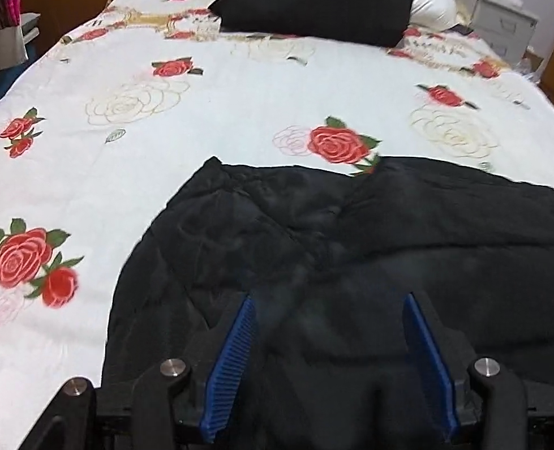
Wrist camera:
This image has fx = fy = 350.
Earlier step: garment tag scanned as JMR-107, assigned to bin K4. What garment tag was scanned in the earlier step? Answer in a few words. JMR-107
Is distance camera to the white rose-print cover at column 219, row 91 smaller than 30 centimetres? Write 1 for yes and 0 for no. 0
Does the camera see the point at column 389, row 273 at a greater distance than the folded black garment at column 321, row 9? Write 1 for yes and 0 for no. 0
what's the real distance point column 199, row 195 to the white rose-print cover at column 219, row 91
[cm] Number only. 37.6
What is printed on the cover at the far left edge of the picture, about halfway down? Red roses with green leaves
distance camera point column 355, row 200
[cm] Number only. 25.5
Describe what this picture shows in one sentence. A gripper with two blue-padded fingers is over a piece of black fabric lying on a white cover printed with red roses, with another black item near the top.
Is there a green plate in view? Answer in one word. No
